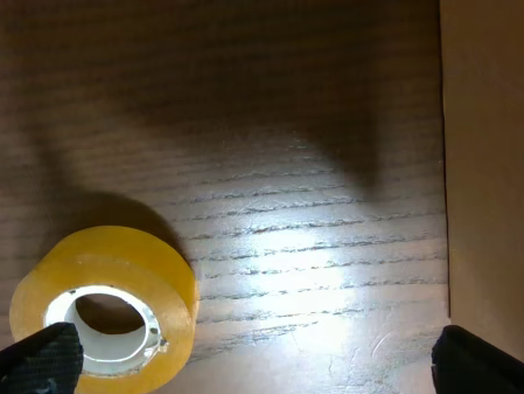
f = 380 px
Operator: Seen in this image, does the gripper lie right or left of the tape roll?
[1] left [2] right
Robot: 2
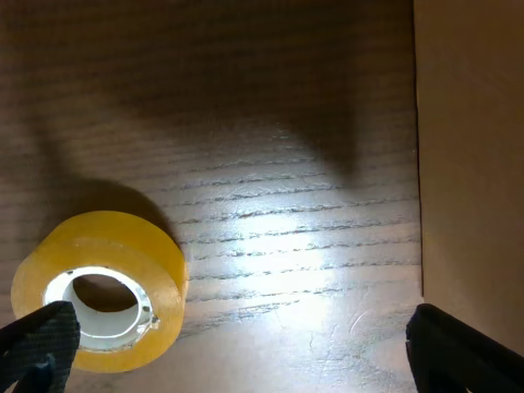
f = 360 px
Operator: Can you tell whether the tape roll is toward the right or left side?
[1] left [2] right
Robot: 1
